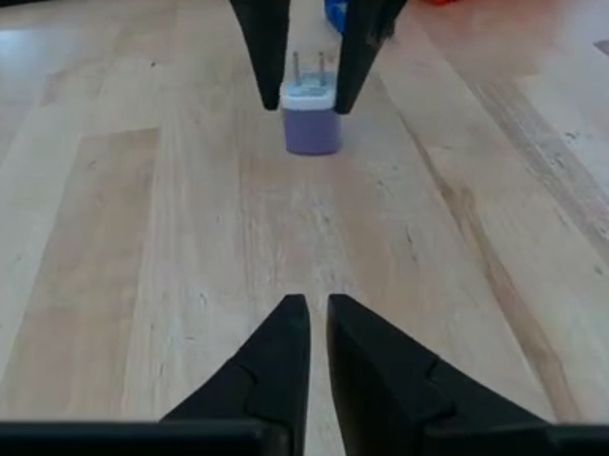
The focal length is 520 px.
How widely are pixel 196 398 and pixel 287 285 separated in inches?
5.76

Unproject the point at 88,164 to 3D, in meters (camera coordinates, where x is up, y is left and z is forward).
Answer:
(0.036, 0.123, 0.282)

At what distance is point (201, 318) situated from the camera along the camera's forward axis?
199 millimetres

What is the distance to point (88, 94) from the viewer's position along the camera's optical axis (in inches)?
13.56

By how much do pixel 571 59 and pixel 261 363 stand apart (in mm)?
334

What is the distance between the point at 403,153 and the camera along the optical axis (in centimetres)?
27.1

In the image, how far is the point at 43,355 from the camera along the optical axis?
0.622 feet

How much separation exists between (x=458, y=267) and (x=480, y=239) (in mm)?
20

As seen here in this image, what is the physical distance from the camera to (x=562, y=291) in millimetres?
200

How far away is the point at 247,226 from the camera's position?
23.6 centimetres

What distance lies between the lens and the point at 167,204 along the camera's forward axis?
0.252m

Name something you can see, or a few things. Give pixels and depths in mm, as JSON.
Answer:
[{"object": "small purple-and-white plug adapter", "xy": [307, 118], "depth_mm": 261}]

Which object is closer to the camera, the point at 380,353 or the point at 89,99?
the point at 380,353

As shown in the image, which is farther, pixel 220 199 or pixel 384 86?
pixel 384 86

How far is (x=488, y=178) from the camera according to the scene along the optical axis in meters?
0.251

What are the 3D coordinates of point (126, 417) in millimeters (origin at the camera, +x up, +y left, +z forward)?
(-64, 60, 170)

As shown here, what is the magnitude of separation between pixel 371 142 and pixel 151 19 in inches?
10.49

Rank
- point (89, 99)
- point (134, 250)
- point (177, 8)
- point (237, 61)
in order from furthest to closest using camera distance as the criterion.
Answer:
point (177, 8) → point (237, 61) → point (89, 99) → point (134, 250)
